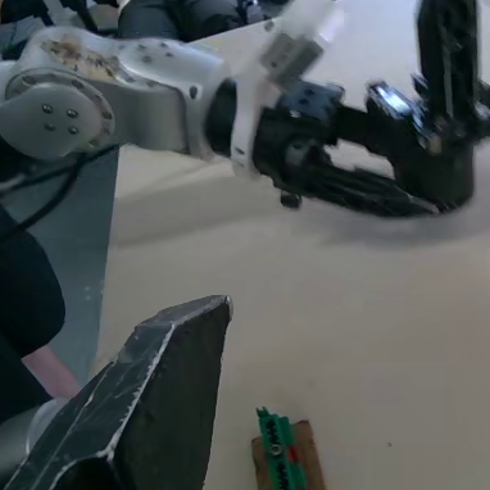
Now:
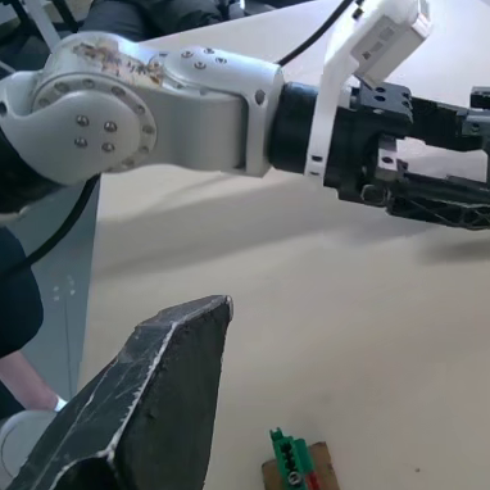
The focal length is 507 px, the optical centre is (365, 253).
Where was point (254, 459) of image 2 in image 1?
[244, 437]
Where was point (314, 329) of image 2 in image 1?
[303, 319]
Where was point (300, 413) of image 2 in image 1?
[287, 395]
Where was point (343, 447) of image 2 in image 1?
[323, 424]
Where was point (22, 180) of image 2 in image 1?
moved
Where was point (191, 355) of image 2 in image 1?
on the gripper
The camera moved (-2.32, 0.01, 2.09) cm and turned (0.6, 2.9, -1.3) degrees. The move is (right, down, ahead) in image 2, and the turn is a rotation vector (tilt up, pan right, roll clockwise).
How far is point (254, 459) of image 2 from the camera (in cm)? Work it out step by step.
In image 1: (244, 437)
Lens distortion: small
With the camera's turn undone = (244, 437) rotated by (-0.6, -2.9, 1.3) degrees = (212, 442)
Disparity in x = 212 − 254 = -42 px
Pixels from centre = 212 − 365 = -153 px
Depth = (focal length × move right − pixels from centre × move ahead) ÷ disparity = (507 × (-2.32) − (-153) × 2.09) ÷ (-42) = (-1176.24 − (-319.77)) ÷ (-42) = -856.47 ÷ (-42) = 20.4 cm
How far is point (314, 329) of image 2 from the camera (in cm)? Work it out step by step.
In image 1: (303, 319)
Lens distortion: small
With the camera's turn undone = (303, 319) rotated by (-0.6, -2.9, 1.3) degrees = (275, 323)
Disparity in x = 275 − 314 = -39 px
Pixels from centre = 275 − 365 = -90 px
Depth = (focal length × move right − pixels from centre × move ahead) ÷ disparity = (507 × (-2.32) − (-90) × 2.09) ÷ (-39) = (-1176.24 − (-188.1)) ÷ (-39) = -988.14 ÷ (-39) = 25.3 cm
